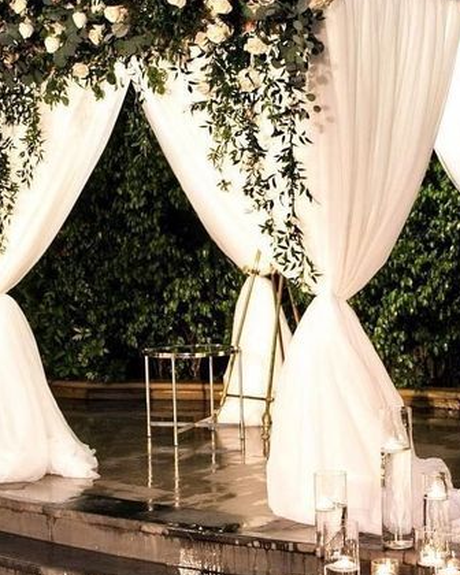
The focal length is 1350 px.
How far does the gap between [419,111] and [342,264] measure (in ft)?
2.55

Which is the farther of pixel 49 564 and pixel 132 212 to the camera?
pixel 132 212

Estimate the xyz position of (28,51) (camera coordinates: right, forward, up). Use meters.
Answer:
(-0.94, 6.34, 1.10)

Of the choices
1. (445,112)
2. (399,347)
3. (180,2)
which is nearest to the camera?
(180,2)

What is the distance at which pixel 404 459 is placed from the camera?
510 cm

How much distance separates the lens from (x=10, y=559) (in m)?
5.71

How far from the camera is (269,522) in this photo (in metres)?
5.63

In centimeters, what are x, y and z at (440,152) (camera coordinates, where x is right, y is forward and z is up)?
(110, 718, 71)

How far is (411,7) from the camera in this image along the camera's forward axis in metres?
5.92

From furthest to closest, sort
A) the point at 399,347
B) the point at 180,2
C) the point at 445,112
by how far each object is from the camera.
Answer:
the point at 399,347
the point at 445,112
the point at 180,2

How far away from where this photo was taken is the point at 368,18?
5.68m

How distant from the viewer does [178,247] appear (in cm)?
1025

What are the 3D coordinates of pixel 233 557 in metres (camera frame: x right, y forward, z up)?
(0.01, 5.31, -1.07)

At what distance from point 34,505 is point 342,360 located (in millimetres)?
1621

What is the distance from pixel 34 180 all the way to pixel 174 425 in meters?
1.49

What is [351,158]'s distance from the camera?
223 inches

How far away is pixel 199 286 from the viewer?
1008 cm

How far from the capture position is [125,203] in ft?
33.3

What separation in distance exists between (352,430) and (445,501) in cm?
94

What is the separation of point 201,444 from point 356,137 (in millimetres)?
2851

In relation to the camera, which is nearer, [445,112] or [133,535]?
[133,535]

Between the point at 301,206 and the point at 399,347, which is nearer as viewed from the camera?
the point at 301,206

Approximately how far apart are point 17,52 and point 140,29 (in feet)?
2.91
